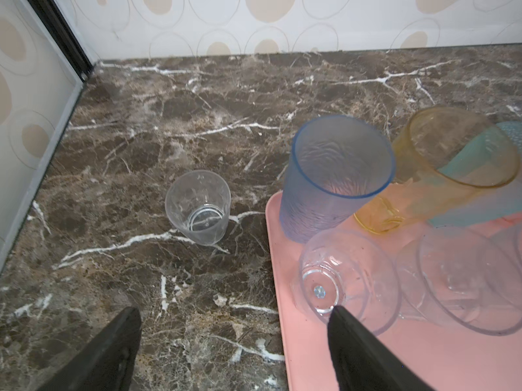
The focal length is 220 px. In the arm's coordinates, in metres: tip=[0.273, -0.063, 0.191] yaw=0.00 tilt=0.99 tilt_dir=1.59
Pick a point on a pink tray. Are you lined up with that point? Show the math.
Pink tray: at (458, 360)
Spot straight below the gripper: (234, 327)
Offset right in the picture ≈ 0.235 m
Offset up in the picture ≈ -0.031 m
Picture right, in the arm's axes = (cos(yaw), sin(yaw)) = (cos(0.00), sin(0.00)) = (1.000, 0.000)
Picture up, in the arm's axes = (-sin(yaw), cos(yaw)) = (0.000, 1.000)
Move = offset right * picture right + offset up * picture up = 0.235 * (1.000, 0.000) + (-0.031) * (0.000, 1.000) = (0.235, -0.031) m
New position = tip + move = (0.273, -0.063) + (0.235, -0.031) = (0.508, -0.094) m
Length of the move = sqrt(0.235^2 + (-0.031)^2) = 0.237 m
Lined up (within 0.02 m)? 0.237 >= 0.02, so no
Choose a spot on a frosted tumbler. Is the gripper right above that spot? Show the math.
Frosted tumbler: at (340, 144)
Spot straight below the gripper: (234, 327)
Offset right in the picture ≈ 0.105 m
Offset up in the picture ≈ 0.141 m
Picture right, in the arm's axes = (cos(yaw), sin(yaw)) = (cos(0.00), sin(0.00)) = (1.000, 0.000)
Picture up, in the arm's axes = (-sin(yaw), cos(yaw)) = (0.000, 1.000)
Move = offset right * picture right + offset up * picture up = 0.105 * (1.000, 0.000) + 0.141 * (0.000, 1.000) = (0.105, 0.141) m
New position = tip + move = (0.273, -0.063) + (0.105, 0.141) = (0.378, 0.078) m
Length of the move = sqrt(0.105^2 + 0.141^2) = 0.176 m
Lined up (within 0.02 m)? 0.176 >= 0.02, so no
